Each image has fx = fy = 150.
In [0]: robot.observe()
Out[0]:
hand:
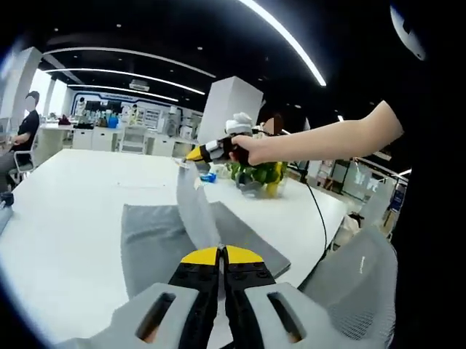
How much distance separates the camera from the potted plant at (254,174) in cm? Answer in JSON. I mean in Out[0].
{"estimate_cm": 84.2}
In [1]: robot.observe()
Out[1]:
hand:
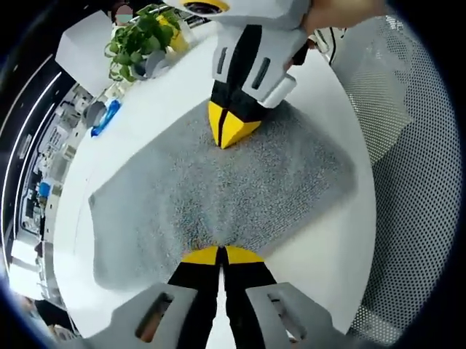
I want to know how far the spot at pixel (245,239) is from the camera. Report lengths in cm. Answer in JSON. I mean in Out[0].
{"estimate_cm": 40.2}
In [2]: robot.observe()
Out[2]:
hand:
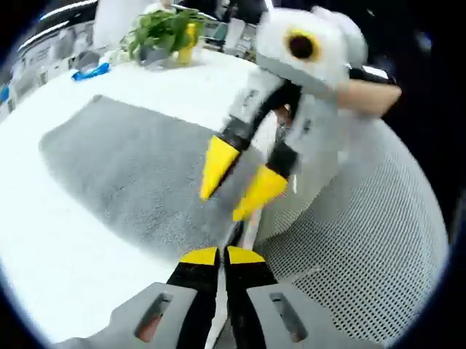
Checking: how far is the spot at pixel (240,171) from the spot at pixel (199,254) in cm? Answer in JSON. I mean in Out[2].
{"estimate_cm": 14.7}
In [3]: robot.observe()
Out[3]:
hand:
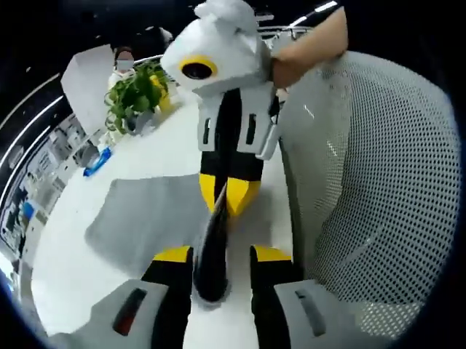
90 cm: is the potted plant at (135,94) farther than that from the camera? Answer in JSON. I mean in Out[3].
{"estimate": false}
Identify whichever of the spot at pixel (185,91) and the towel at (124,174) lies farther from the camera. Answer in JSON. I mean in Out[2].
{"estimate": "spot at pixel (185,91)"}
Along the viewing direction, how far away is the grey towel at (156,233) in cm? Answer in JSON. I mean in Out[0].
{"estimate_cm": 32.3}
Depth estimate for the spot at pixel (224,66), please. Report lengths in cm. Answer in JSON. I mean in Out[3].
{"estimate_cm": 9.0}
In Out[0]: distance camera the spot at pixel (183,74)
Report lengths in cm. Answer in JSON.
{"estimate_cm": 379.7}
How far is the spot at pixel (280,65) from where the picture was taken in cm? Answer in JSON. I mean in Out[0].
{"estimate_cm": 244.2}
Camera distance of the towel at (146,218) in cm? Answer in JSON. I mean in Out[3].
{"estimate_cm": 22.5}
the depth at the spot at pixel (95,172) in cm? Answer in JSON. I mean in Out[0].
{"estimate_cm": 49.8}
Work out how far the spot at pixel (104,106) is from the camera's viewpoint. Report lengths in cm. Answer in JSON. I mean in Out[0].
{"estimate_cm": 383.3}
